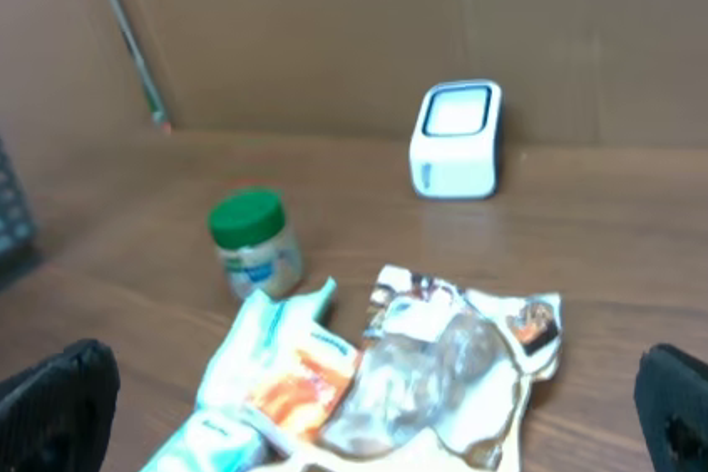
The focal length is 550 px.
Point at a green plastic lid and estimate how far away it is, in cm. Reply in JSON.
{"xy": [245, 221], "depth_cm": 45.7}
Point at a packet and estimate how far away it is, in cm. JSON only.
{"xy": [215, 446], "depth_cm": 32.6}
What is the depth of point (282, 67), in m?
0.86
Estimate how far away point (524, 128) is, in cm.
67.2
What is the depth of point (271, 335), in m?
0.41
